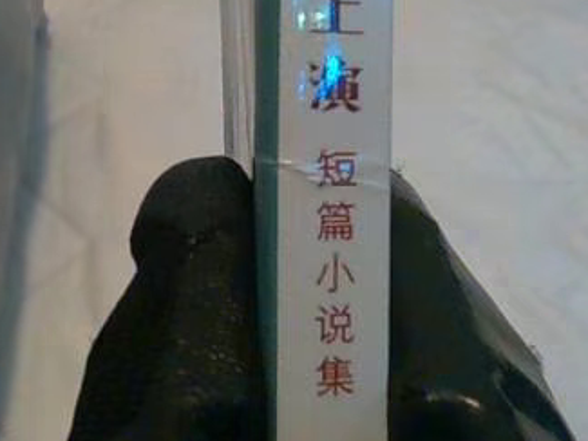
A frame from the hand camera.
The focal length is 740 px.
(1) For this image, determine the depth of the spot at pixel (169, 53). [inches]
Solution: Roughly 19.2 in
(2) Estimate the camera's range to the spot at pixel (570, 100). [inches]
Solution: Roughly 17.7 in
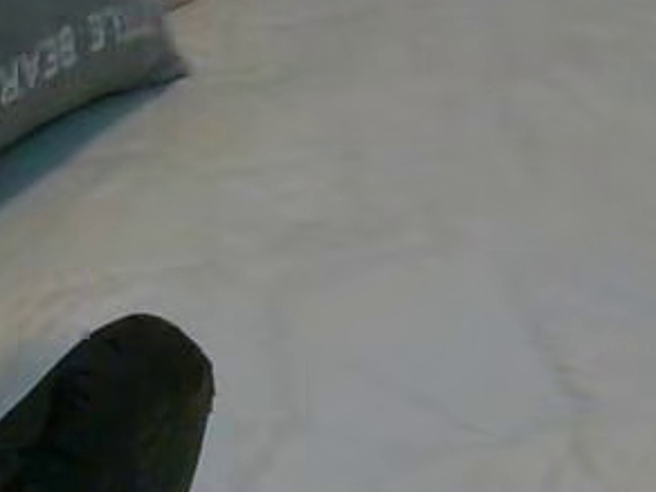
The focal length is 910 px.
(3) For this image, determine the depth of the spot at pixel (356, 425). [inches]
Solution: Roughly 14.0 in
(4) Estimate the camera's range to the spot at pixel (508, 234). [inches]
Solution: Roughly 17.8 in
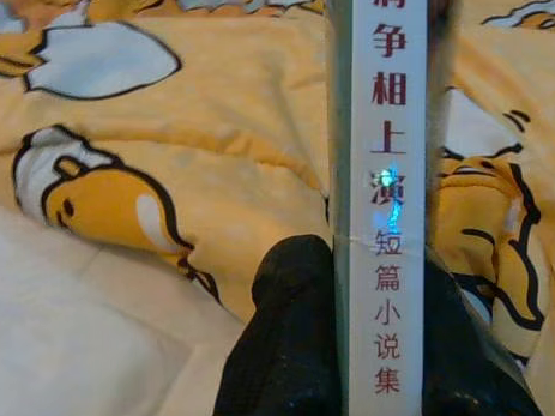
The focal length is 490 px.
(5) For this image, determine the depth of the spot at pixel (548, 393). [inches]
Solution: Roughly 9.7 in
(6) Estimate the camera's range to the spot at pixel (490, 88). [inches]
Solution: Roughly 15.8 in
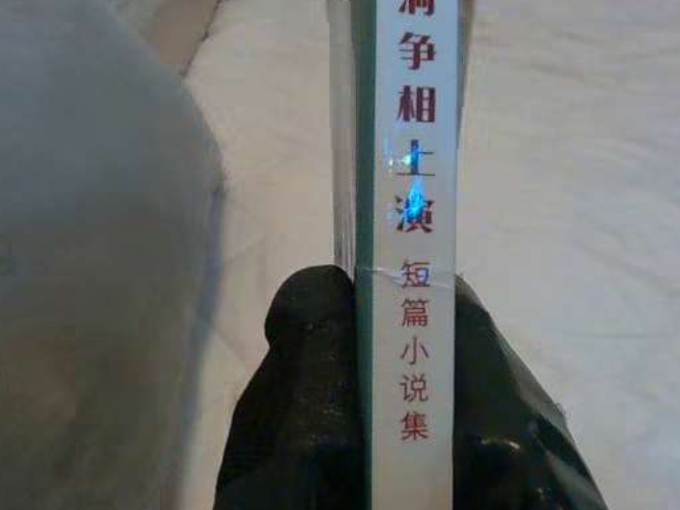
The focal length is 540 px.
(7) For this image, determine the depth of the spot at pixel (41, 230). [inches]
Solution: Roughly 8.4 in
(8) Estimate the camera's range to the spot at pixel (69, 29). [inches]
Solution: Roughly 11.5 in
